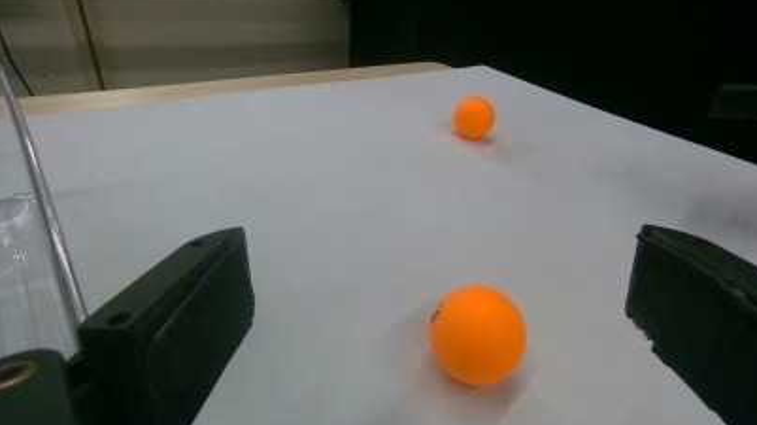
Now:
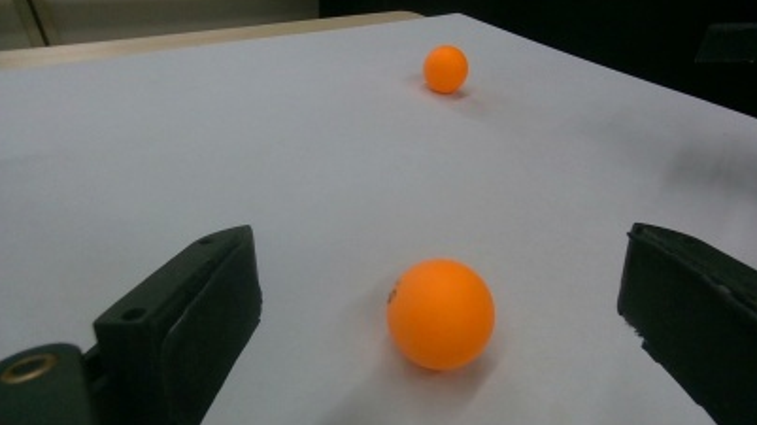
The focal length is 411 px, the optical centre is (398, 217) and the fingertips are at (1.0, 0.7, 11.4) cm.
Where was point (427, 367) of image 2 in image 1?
[464, 382]
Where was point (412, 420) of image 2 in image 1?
out of view
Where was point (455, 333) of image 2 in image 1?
[492, 349]
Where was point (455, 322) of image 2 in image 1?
[491, 340]
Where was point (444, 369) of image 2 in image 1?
[480, 384]
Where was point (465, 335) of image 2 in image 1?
[499, 353]
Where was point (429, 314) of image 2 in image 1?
[469, 332]
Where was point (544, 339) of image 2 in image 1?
[572, 363]
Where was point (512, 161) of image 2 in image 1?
[538, 203]
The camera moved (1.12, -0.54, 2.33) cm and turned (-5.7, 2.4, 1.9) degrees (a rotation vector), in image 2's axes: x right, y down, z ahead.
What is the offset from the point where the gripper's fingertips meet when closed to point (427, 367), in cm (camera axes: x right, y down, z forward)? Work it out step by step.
In image 1: (464, 382)
Lens distortion: small
Without the rotation = (464, 382) rotated by (5.7, -2.4, -1.9) degrees = (449, 334)
Disparity in y = 334 - 367 = -33 px
Pixels from centre = 334 - 217 = 117 px
Depth = (focal length * move down - pixels from centre * move ahead) / disparity = (411 * (-0.54) - 117 * 2.33) / (-33) = (-221.94 - 272.61) / (-33) = -494.55 / (-33) = 15.0 cm
Right of the camera = (x - centre x) * depth / focal length = (427 - 398) * 15.0 / 411 = 1.1 cm
Down from the camera = (y - centre y) * depth / focal length = (367 - 217) * 15.0 / 411 = 5.5 cm
Offset = (right, down, depth) - fingertips = (1.1, 5.5, 15.0) - (1.0, 0.7, 11.4) = (0.1, 4.8, 3.6) cm
Between the fingers? no
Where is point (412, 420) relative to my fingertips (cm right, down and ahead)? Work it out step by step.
In image 1: out of view, so can't triangulate
Depth ~ 14.3 cm
Right of the camera = (x - centre x) * depth / focal length = (412 - 398) * 14.3 / 411 = 0.5 cm
Down from the camera = (y - centre y) * depth / focal length = (420 - 217) * 14.3 / 411 = 7.1 cm
Offset = (right, down, depth) - fingertips = (0.5, 7.1, 14.3) - (1.0, 0.7, 11.4) = (-0.5, 6.4, 2.9) cm
Between the fingers? no
